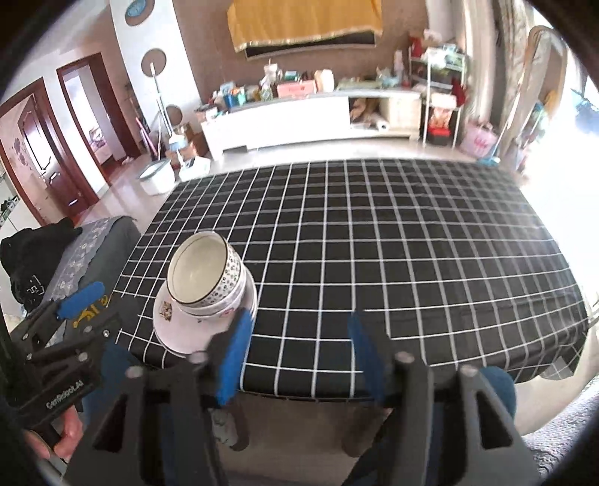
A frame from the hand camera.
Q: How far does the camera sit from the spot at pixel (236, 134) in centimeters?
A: 153
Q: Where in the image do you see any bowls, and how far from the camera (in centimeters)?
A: (204, 274), 26 cm
